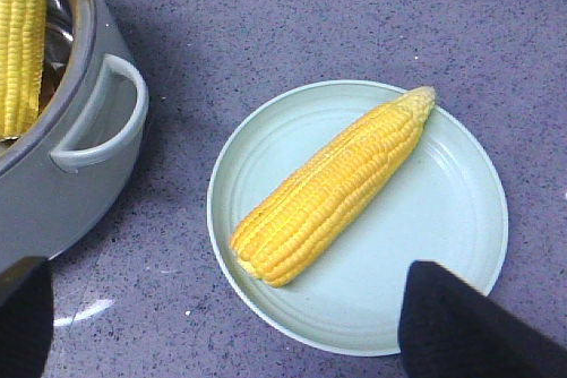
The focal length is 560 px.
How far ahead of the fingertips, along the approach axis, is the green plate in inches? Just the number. 9.7
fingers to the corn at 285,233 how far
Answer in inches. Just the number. 9.2
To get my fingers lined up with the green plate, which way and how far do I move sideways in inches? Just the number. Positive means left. -5.7
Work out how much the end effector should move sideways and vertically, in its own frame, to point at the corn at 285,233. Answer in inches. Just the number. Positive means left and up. [-1.4, -3.8]
